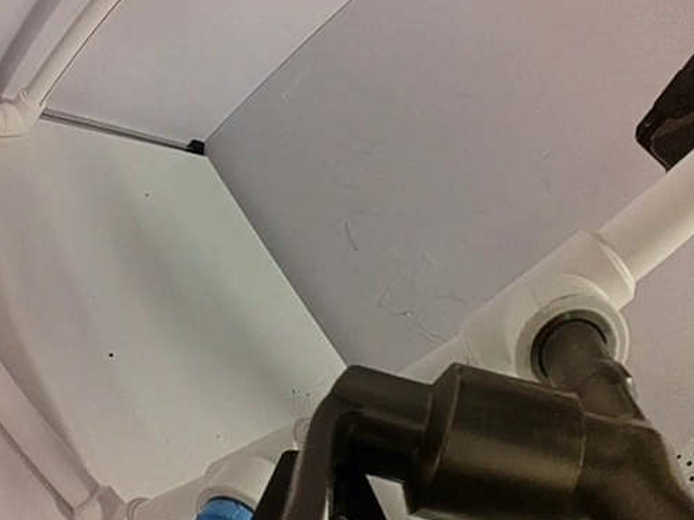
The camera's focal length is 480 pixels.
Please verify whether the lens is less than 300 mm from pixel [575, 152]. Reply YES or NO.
NO
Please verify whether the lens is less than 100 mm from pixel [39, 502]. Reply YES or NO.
NO
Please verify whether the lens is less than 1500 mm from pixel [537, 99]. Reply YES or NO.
YES
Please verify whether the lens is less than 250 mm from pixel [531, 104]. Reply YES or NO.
NO
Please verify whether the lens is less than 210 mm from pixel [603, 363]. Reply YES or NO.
YES
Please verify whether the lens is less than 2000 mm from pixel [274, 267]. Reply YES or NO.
YES
